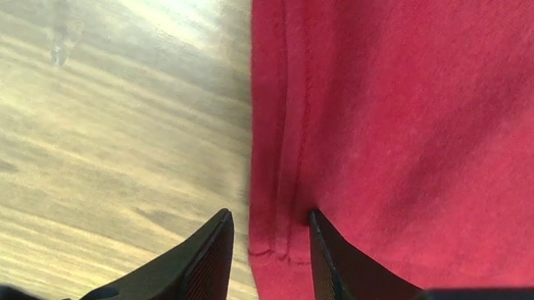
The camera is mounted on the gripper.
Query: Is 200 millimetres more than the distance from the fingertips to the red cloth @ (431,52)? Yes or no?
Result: Yes.
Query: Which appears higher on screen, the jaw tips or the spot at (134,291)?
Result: The jaw tips.
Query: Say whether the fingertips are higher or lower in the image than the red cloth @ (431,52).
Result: Lower.
